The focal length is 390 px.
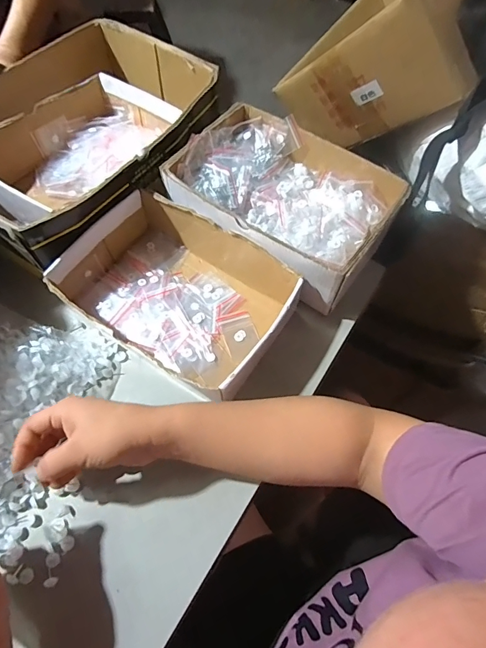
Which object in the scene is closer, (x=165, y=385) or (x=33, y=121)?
(x=165, y=385)

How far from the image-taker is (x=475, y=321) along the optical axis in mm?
636

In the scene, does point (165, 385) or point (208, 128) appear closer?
point (165, 385)

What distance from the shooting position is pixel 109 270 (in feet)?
1.629

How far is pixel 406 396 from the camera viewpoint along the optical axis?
2.828ft

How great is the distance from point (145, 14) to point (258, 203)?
1289 mm

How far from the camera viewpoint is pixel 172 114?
0.546 m

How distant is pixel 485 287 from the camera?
572 mm

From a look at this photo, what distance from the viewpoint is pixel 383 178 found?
48.6 cm

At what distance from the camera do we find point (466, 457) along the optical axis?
0.928 ft

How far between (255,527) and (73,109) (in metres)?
0.658

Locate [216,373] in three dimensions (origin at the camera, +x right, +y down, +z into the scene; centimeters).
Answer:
(-3.0, 5.7, 44.2)

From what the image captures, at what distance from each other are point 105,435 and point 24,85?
510mm

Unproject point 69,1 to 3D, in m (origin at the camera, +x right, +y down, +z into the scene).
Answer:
(-0.543, -1.007, 1.280)

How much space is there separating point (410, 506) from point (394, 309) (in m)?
0.406

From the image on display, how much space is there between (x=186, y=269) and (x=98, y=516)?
29.8 centimetres

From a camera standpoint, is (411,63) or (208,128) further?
(208,128)

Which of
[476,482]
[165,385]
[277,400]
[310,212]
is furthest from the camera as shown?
[310,212]

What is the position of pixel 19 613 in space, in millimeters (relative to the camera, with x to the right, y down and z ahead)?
(-194, 252, 336)

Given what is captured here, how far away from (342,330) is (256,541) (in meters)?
0.330

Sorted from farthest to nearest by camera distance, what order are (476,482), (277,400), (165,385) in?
(165,385), (277,400), (476,482)

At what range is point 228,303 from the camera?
488 millimetres

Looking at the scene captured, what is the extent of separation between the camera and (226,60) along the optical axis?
2044mm
